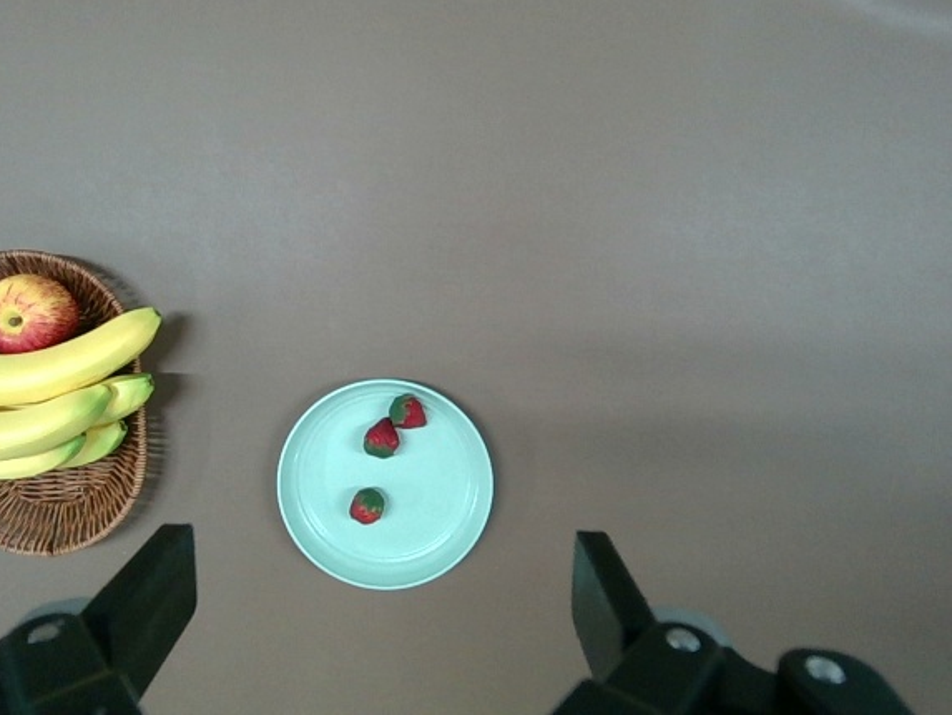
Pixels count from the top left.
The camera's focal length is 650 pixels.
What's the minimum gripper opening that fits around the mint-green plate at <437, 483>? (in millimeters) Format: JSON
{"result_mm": 199}
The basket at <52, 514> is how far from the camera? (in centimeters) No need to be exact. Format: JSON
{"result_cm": 61}
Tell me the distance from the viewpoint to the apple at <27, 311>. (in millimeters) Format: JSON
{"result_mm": 534}
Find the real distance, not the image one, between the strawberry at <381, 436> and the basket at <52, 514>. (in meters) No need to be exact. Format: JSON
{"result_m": 0.33}
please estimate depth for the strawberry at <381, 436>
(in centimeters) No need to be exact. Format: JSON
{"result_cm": 58}
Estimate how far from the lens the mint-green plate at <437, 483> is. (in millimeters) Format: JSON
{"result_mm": 609}
